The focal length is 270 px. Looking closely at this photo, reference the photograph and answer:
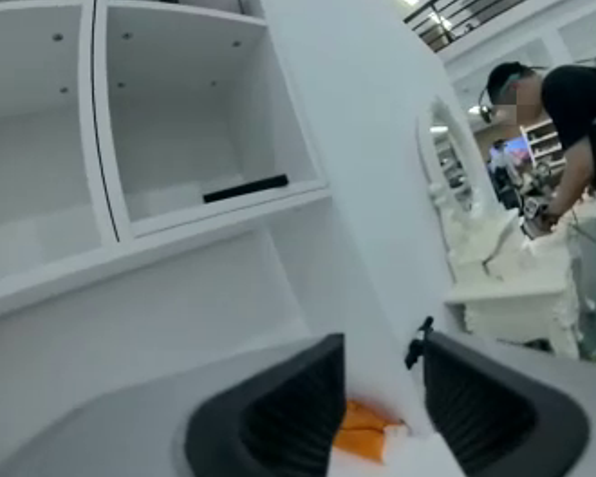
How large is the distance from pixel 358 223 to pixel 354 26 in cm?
94.6

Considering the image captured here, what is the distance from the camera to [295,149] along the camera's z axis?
1.441 ft

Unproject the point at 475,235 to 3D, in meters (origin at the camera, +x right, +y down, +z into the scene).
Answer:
(0.818, 0.005, 1.090)

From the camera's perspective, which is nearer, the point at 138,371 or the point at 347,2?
the point at 138,371

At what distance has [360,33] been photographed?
1008 millimetres

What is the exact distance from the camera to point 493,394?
6.5cm

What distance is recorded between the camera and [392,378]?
1.559 feet

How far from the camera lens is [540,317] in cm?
67.4

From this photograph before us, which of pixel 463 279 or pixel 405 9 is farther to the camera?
pixel 405 9

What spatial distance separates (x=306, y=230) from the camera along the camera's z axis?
0.519 metres

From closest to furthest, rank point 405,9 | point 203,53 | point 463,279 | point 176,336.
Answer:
point 203,53
point 176,336
point 463,279
point 405,9

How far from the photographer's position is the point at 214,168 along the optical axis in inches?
22.76

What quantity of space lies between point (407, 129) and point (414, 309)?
2.488 feet

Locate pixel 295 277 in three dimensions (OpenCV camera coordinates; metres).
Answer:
(-0.007, 0.085, 0.608)

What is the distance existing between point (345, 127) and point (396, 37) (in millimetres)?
980

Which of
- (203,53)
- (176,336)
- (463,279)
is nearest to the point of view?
(203,53)

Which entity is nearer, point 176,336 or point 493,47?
point 176,336

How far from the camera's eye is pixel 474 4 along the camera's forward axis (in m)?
2.248

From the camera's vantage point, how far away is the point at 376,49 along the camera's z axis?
1064 millimetres

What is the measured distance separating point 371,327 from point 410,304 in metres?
0.434

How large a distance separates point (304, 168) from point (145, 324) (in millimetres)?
385

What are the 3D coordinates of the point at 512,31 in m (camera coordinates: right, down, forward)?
(2.384, -2.436, 1.976)

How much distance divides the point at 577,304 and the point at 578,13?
10.928 ft
